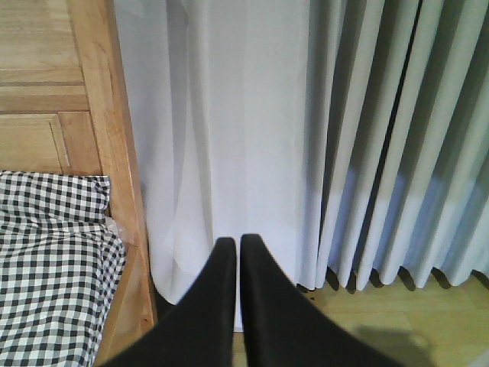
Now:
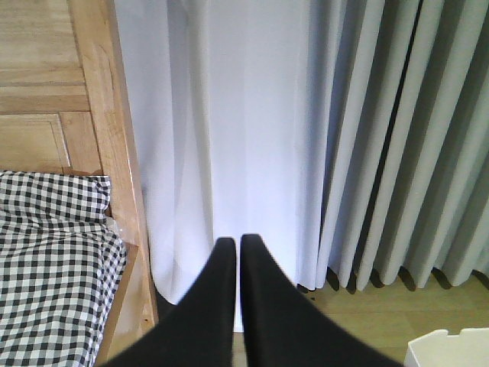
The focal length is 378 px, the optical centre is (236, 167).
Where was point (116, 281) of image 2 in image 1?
[115, 281]
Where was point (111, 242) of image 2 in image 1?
[111, 242]
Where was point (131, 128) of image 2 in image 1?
[130, 128]
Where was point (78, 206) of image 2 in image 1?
[77, 206]
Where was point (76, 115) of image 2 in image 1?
[75, 115]
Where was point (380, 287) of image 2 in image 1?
[380, 286]
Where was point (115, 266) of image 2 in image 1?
[115, 266]
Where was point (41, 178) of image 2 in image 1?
[40, 178]
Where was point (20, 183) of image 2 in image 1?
[19, 183]
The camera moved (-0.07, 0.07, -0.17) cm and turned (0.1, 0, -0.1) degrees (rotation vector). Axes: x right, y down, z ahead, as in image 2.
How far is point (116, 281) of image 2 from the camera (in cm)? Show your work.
Same point in image 1: (115, 281)
Lens distortion: small
Corrected for the turn = (115, 281) rotated by (-0.1, 0, 0.1) degrees = (115, 282)
Shift in x = 115 − 116 = -1 px, too small to triangulate
Depth ≈ 77.8 cm
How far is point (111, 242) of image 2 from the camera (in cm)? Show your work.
Same point in image 1: (111, 242)
Lens distortion: small
Corrected for the turn = (111, 242) rotated by (-0.1, 0, 0.1) degrees = (111, 242)
Shift in x = 111 − 111 = 0 px, too small to triangulate
Depth ≈ 80.2 cm
